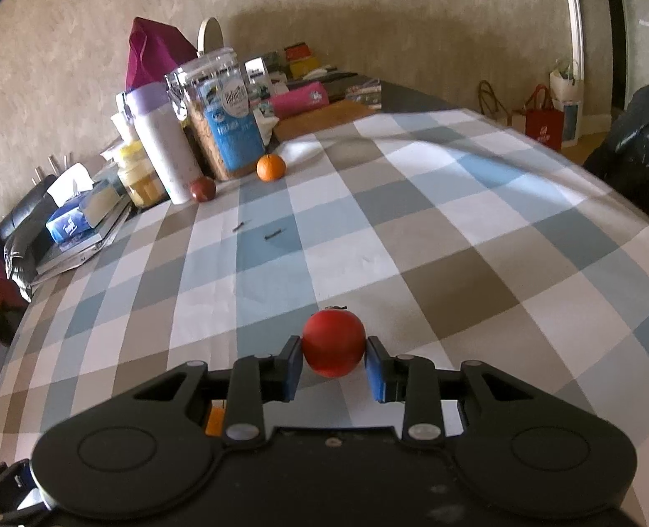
Is the point at 275,288 nearer the camera than the point at 551,90, or is it the reverse?

The point at 275,288.

Depth to the point at 551,198, please. (Unit: millimetres)

234 mm.

depth check: the point at 564,79 vs the point at 142,304, which is farther

The point at 564,79.

Give an estimate of the distance between the point at 260,40 and the point at 367,31. (Unit: millimetres)

519 mm.

Is it more than 500 mm from the camera to the point at 260,40? (Y/N)

Y.

Report the point-to-point distance between the point at 275,288 and the point at 551,90. (Unit: millimetres)

2296 mm.

